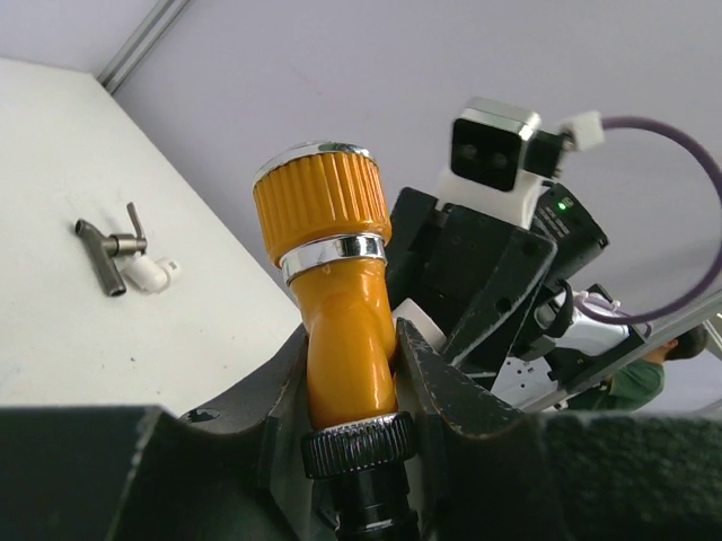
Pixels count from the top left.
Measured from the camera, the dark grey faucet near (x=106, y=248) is 53.5 centimeters away.
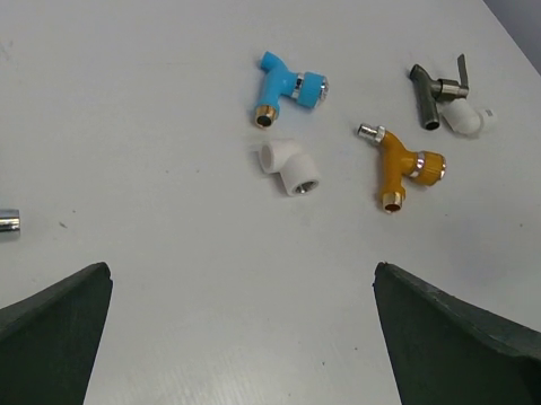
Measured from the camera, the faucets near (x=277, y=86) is 50.1 centimeters away.
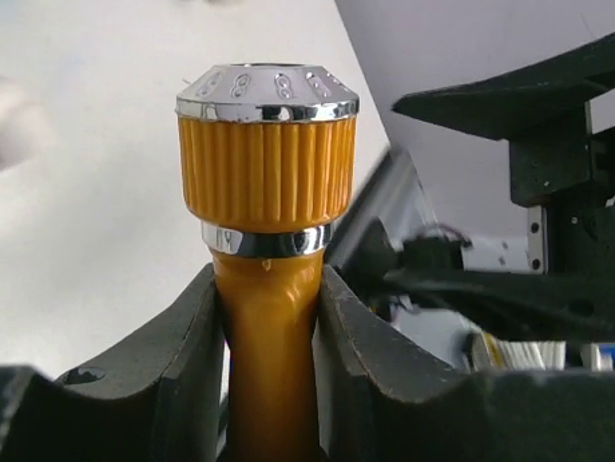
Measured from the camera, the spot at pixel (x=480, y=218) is 95.3 centimeters away.
